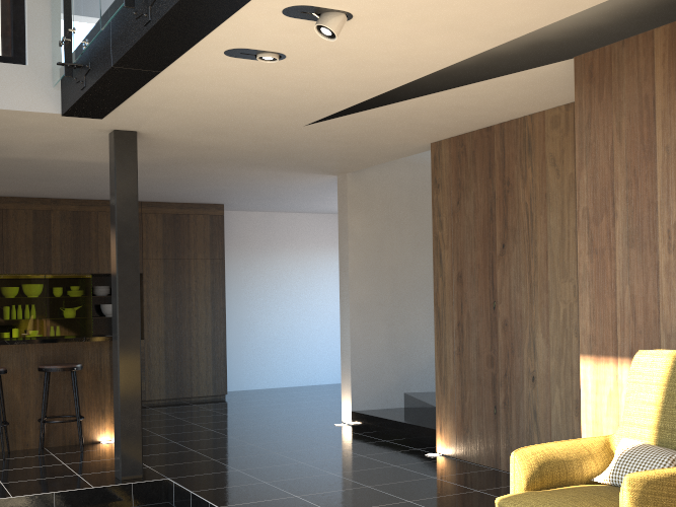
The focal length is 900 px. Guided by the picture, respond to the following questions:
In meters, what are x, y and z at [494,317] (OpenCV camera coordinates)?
(1.22, 0.50, 6.99)

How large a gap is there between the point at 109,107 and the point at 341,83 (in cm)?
165

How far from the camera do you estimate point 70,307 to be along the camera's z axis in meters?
12.0

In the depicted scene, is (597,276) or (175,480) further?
(175,480)

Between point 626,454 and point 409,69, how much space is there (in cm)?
254

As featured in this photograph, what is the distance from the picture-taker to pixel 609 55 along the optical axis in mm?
4788

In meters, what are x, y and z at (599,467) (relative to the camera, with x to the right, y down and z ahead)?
(1.22, 1.00, 4.13)

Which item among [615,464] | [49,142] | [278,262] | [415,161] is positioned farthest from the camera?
[278,262]

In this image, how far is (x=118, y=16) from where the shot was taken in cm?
497

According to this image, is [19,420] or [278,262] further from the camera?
[278,262]

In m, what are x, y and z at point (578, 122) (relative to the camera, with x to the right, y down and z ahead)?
(1.34, -0.73, 5.00)

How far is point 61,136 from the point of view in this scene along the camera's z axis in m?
7.28

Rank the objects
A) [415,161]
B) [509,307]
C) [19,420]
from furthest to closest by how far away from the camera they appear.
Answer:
1. [415,161]
2. [19,420]
3. [509,307]

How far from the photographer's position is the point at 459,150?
7431 mm

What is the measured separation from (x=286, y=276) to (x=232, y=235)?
1.06 metres

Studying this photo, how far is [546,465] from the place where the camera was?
3965 millimetres

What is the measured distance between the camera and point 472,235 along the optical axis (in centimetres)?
725

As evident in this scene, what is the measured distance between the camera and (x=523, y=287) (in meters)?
6.67

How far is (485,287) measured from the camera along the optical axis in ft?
23.3

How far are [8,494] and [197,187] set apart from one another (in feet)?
16.1

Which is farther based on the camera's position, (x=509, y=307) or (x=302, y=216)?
(x=302, y=216)

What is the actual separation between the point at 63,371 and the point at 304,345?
6079mm

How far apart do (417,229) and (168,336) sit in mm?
4108
